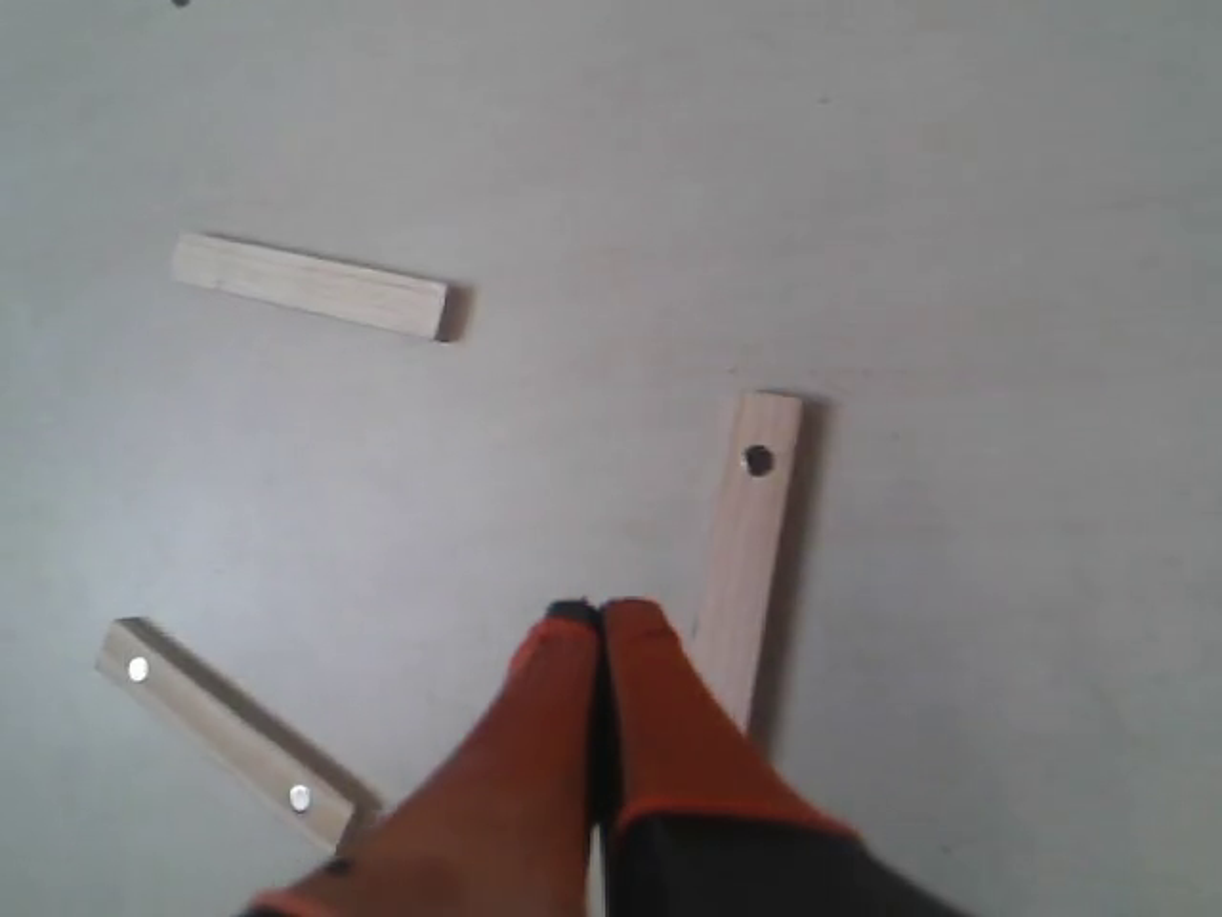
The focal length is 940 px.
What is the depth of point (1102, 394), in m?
0.23
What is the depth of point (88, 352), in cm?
35.3
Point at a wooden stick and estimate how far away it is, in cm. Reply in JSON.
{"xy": [728, 639], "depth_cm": 25.1}
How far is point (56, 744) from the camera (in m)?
0.33
